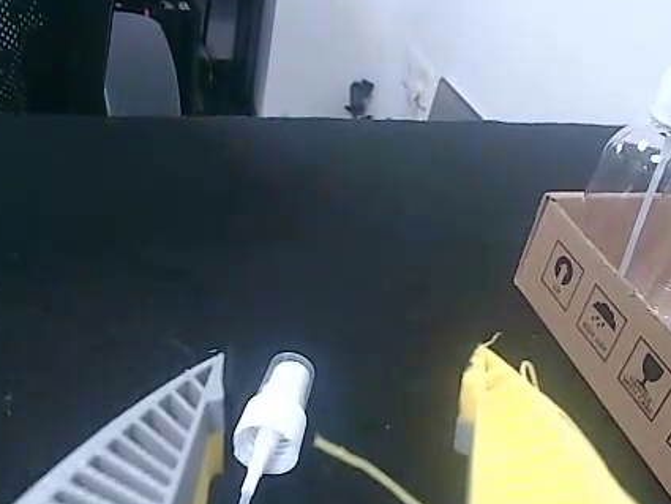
Query: What's the depth to the spot at (13, 255)?
Result: approx. 0.325 metres
Query: What's the depth to the spot at (427, 319)?
Result: approx. 0.334 metres
Query: What's the depth to the spot at (187, 128)?
Result: approx. 0.448 metres
Query: What's the depth to the spot at (469, 106)?
Result: approx. 1.472 metres
Query: What's the depth to the spot at (431, 264)?
Result: approx. 0.370 metres
Query: What's the depth to the spot at (144, 81)?
Result: approx. 0.729 metres
